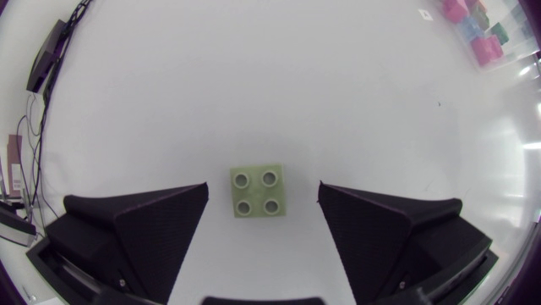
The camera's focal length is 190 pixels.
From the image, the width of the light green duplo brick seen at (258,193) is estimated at 1in.
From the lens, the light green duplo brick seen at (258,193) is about 4in away.
